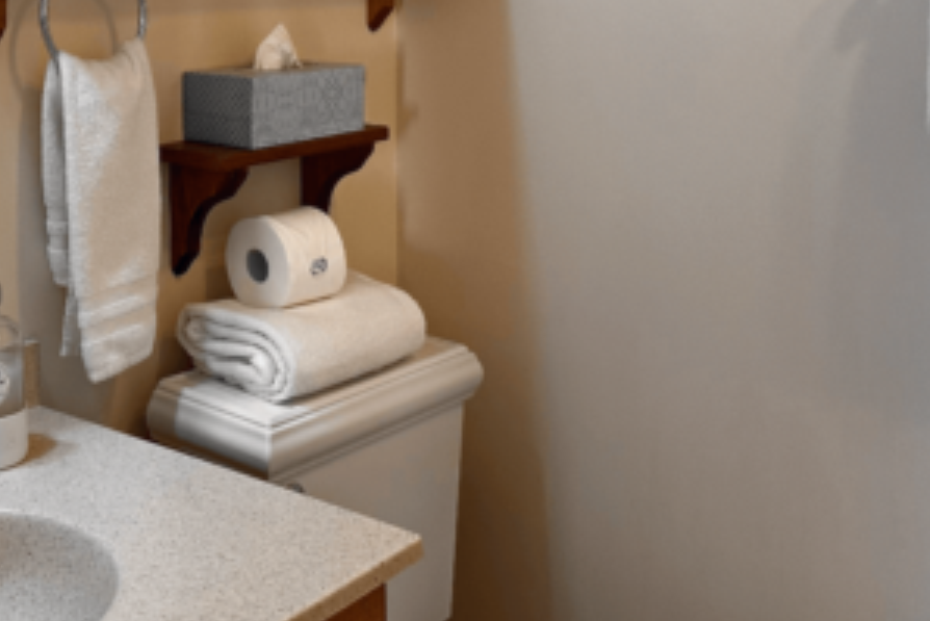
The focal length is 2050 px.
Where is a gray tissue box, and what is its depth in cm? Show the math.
Location: (273, 104)
Opposite edges: (185, 113), (363, 98)
Size in pixels = √((363 - 185)² + (113 - 98)²) = 179 px
Real size ≈ 22.5 cm
Depth = focal length · real size / size in pixels = 2050 · 22.5 / 179 = 257.7 cm
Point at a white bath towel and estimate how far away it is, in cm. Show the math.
Location: (104, 204)
Opposite edges: (98, 63), (110, 376)
Size in pixels = √((110 - 98)² + (376 - 63)²) = 313 px
Real size ≈ 37.1 cm
Depth = focal length · real size / size in pixels = 2050 · 37.1 / 313 = 243.0 cm
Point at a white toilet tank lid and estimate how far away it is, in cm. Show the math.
Location: (310, 416)
Opposite edges: (154, 438), (479, 382)
Size in pixels = √((479 - 154)² + (438 - 382)²) = 330 px
Real size ≈ 40.7 cm
Depth = focal length · real size / size in pixels = 2050 · 40.7 / 330 = 252.8 cm
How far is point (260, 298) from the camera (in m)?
2.618
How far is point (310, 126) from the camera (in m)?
2.620
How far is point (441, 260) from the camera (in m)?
2.928
